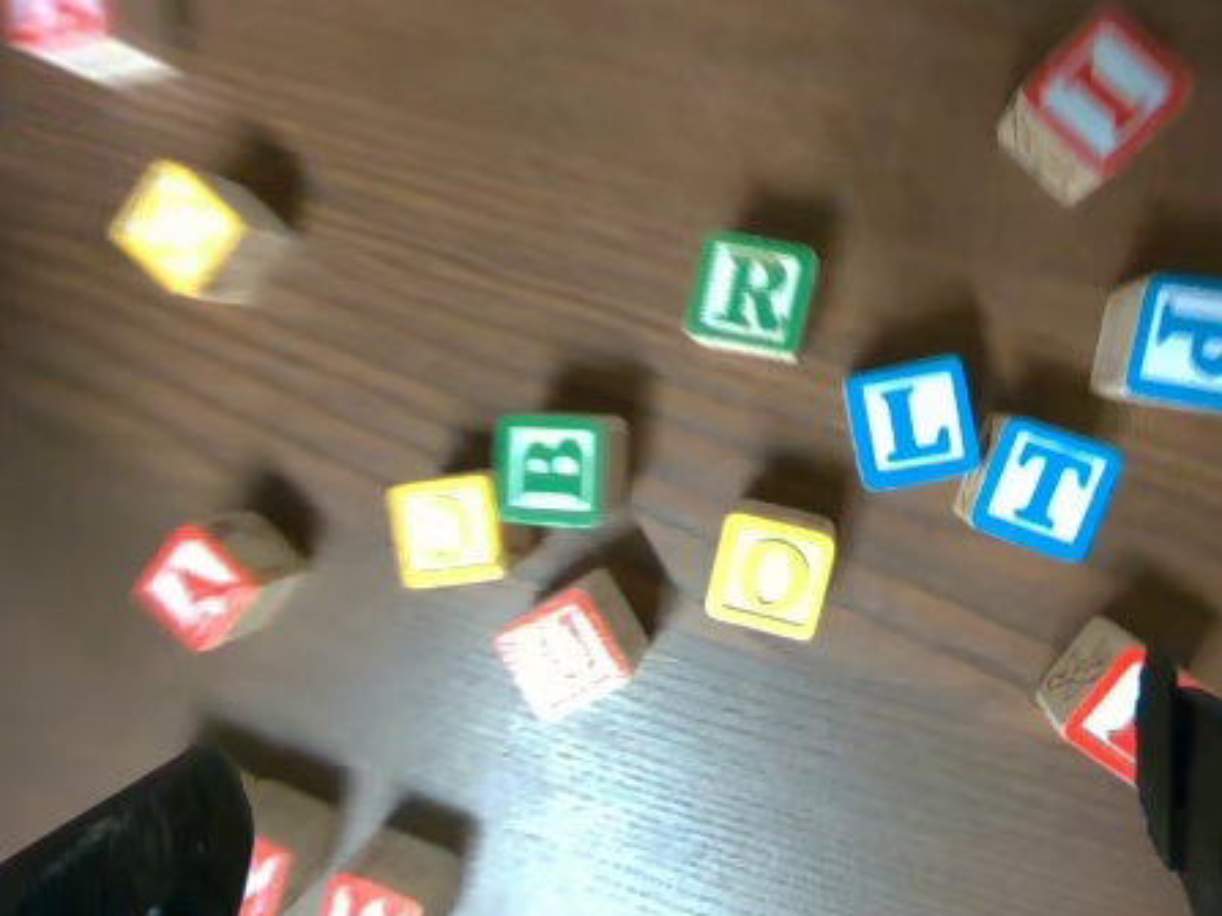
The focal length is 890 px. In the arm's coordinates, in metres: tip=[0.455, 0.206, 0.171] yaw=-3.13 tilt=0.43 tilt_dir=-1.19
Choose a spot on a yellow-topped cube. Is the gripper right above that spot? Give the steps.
Yellow-topped cube: at (777, 540)
Going straight down, the gripper lands at: (760, 582)
Gap right in the picture ≈ 0.005 m
Gap up in the picture ≈ 0.012 m
Picture right, in the arm's axes = (cos(yaw), sin(yaw)) = (cos(-3.13), sin(-3.13)) = (-1.000, -0.012)
Picture up, in the arm's axes = (-sin(yaw), cos(yaw)) = (0.012, -1.000)
Move = gap right * picture right + gap up * picture up = 0.005 * (-1.000, -0.012) + 0.012 * (0.012, -1.000) = (-0.005, -0.012) m
Goal = tip + move = (0.455, 0.206) + (-0.005, -0.012) = (0.450, 0.194) m
Length of the move = sqrt((-0.005)^2 + (-0.012)^2) = 0.013 m
Lined up (within 0.02 m)? 0.013 < 0.02, so yes
